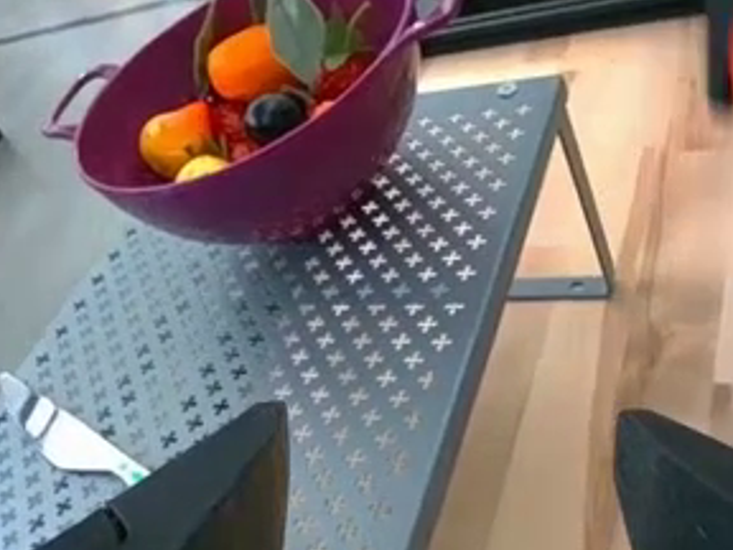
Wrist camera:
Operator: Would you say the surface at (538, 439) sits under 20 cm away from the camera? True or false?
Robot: false
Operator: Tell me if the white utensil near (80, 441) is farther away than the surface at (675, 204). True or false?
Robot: false
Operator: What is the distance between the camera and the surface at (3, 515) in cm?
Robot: 30.8 cm
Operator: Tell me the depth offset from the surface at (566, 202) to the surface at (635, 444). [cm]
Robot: -41.1 cm
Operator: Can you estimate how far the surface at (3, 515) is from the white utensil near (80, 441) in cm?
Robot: 3.8 cm
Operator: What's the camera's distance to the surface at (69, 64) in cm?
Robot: 343.2 cm
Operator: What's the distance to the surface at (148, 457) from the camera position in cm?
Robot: 29.9 cm
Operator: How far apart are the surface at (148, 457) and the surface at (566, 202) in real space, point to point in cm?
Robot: 31.2 cm
